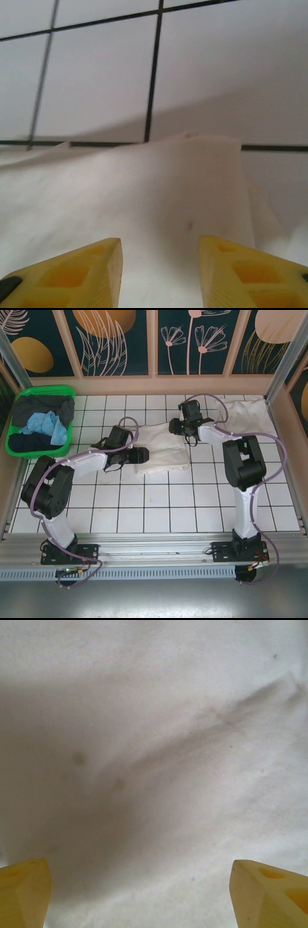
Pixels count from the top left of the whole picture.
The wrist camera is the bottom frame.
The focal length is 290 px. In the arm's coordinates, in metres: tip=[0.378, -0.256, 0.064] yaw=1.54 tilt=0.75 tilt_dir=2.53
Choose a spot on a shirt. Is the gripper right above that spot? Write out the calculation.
Shirt: at (138, 738)
Where the gripper would land: (102, 857)
Error right in the picture ≈ 0.018 m
Error up in the picture ≈ 0.056 m
Picture right, in the arm's axes = (cos(yaw), sin(yaw)) = (cos(1.54), sin(1.54)) = (0.031, 1.000)
Picture up, in the arm's axes = (-sin(yaw), cos(yaw)) = (-1.000, 0.031)
Move = error right * picture right + error up * picture up = 0.018 * (0.031, 1.000) + 0.056 * (-1.000, 0.031) = (-0.055, 0.020) m
New position = tip + move = (0.378, -0.256) + (-0.055, 0.020) = (0.323, -0.236) m
Distance to move = sqrt((-0.055)^2 + 0.020^2) = 0.059 m
Lined up (within 0.02 m)? 0.059 >= 0.02, so no
